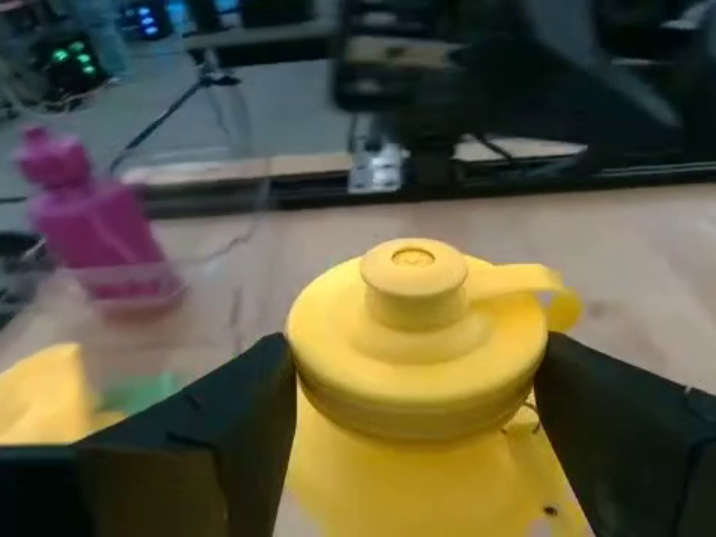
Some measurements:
If columns are counted from the image's left edge, is the yellow bottle at (x=424, y=461)'s column number minus the small purple plastic bottle at (x=88, y=218)'s positive or negative?
Answer: positive
In a per-half count of items, which half's total, right or left, does the small purple plastic bottle at (x=88, y=218) not add to?
Answer: right
With fake shallow focus locked on the nearest part of the scene, which of the yellow bottle at (x=424, y=461) or the small purple plastic bottle at (x=88, y=218) would look crisper?
Answer: the yellow bottle
If the small purple plastic bottle at (x=88, y=218) and the yellow bottle at (x=424, y=461) were towed in a line straight toward the camera, would the small purple plastic bottle at (x=88, y=218) be in front?
Answer: no
